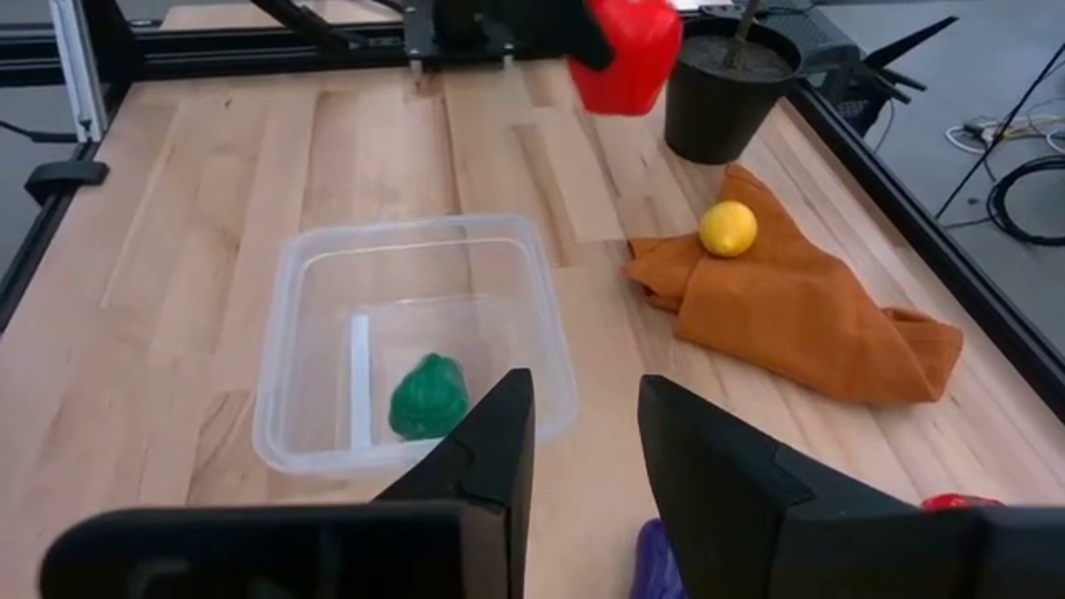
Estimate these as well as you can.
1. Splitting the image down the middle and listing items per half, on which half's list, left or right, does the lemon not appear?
left
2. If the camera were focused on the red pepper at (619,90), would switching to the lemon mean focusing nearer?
no
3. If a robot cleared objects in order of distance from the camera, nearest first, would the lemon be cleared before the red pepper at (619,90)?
no
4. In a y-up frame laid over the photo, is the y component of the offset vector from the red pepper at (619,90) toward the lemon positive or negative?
negative
